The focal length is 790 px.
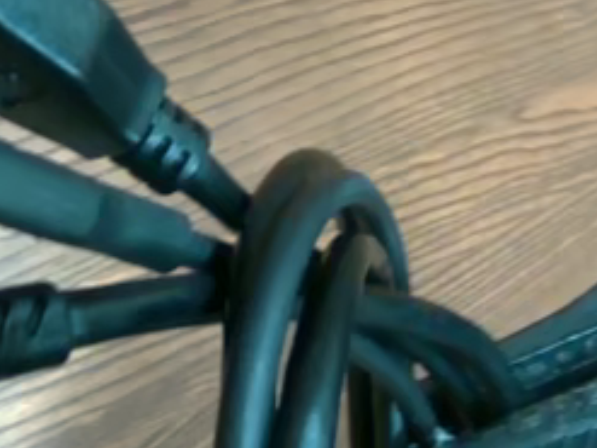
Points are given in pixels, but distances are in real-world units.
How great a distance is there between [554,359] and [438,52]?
44.3 centimetres

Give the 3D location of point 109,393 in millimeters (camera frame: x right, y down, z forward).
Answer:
(-82, 74, 335)

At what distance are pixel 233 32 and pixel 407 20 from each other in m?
0.14

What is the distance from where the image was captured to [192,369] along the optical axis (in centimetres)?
36.3

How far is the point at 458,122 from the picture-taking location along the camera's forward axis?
53.2cm

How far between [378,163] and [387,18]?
10.4 cm

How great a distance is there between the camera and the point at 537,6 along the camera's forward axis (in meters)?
0.63

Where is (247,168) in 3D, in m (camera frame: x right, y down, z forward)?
(-0.027, -0.029, 0.414)

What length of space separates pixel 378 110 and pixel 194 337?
0.645 ft

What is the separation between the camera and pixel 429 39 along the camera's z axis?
536 millimetres

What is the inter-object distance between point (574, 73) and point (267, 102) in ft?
1.04

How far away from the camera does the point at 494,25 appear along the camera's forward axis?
58.9 centimetres

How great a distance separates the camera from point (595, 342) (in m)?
0.12

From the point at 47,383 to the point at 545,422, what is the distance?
0.830 feet

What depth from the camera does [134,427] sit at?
1.109ft

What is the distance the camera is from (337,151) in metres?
0.46

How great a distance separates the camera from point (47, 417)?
0.32 meters

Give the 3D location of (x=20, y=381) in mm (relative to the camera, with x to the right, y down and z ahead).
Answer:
(-114, 64, 313)
